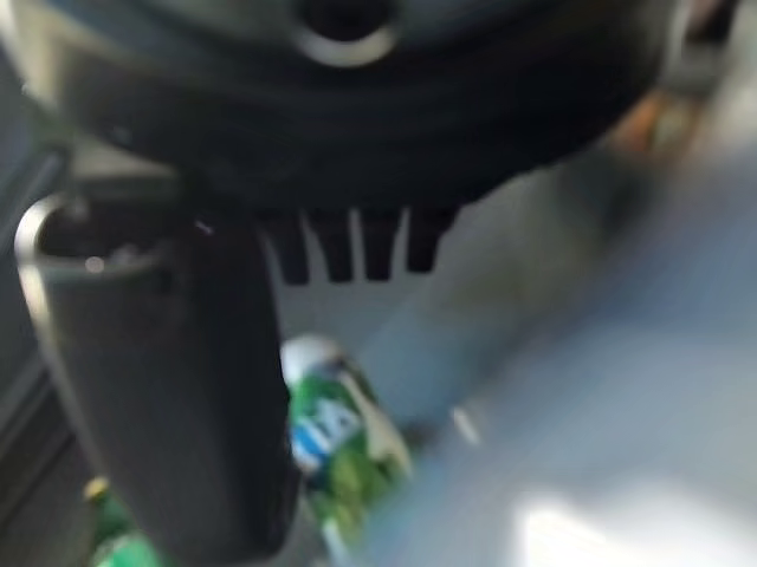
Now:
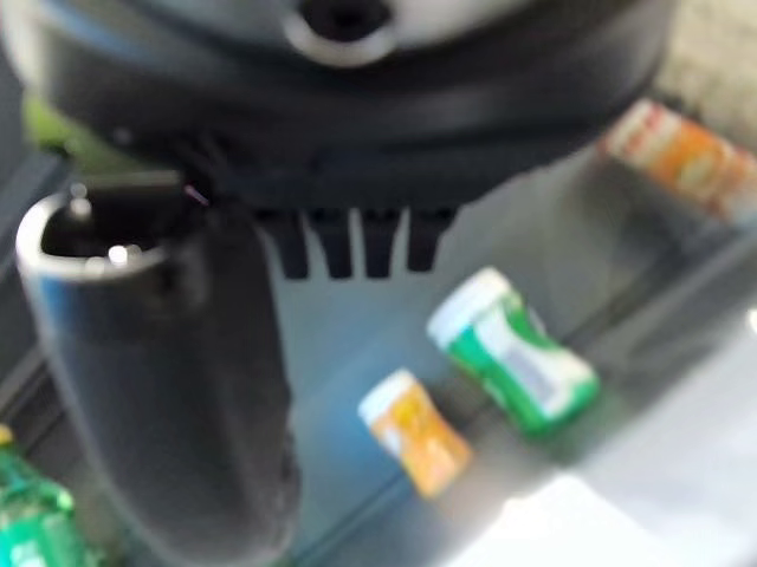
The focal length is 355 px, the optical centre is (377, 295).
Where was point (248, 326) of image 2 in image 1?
on the gripper
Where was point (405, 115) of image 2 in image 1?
on the gripper
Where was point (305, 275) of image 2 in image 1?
on the gripper
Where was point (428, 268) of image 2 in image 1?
on the gripper
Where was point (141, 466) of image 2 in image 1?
moved
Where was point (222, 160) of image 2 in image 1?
on the gripper
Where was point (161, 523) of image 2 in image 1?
on the gripper
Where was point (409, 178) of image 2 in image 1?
on the gripper
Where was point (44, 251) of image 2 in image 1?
on the gripper
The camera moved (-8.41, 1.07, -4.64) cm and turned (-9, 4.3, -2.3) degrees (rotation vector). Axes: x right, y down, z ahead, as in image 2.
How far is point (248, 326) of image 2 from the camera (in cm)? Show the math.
In image 1: it moves with the camera, so can't triangulate
Depth ≈ 6.5 cm
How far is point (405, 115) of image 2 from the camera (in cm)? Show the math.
In image 1: it moves with the camera, so can't triangulate
Depth ≈ 4.8 cm
